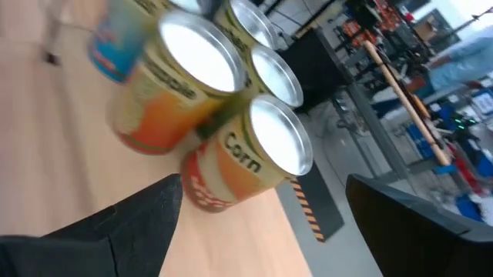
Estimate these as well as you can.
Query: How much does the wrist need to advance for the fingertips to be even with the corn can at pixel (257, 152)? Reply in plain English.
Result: In the pointing direction, the distance still to close between the jaws and the corn can at pixel (257, 152) is 6.0 cm.
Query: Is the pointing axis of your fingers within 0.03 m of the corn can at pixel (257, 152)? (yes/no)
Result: yes
